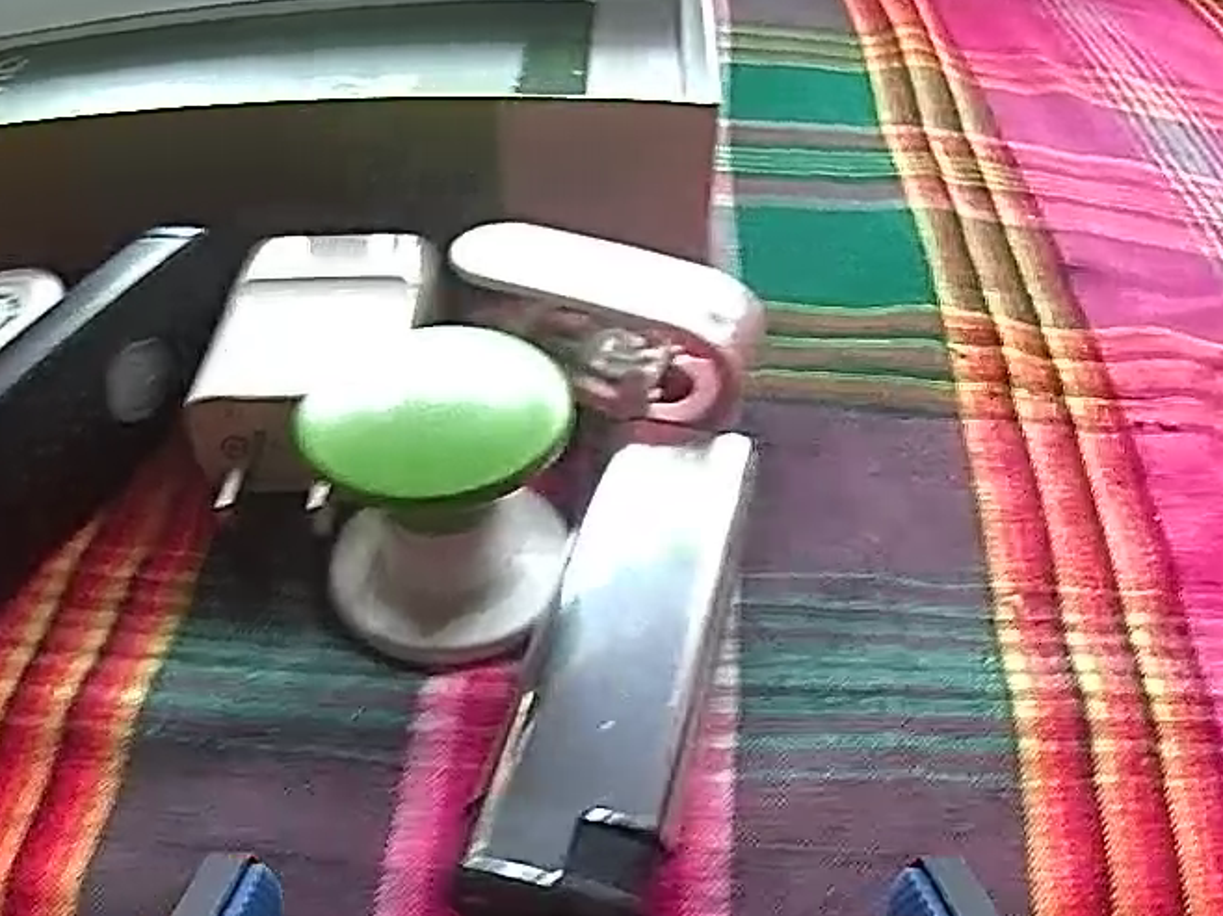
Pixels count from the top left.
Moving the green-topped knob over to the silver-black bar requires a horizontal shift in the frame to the right.
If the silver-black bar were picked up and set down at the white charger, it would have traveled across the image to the left.
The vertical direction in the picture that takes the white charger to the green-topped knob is down.
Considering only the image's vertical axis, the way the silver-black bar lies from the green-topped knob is down.
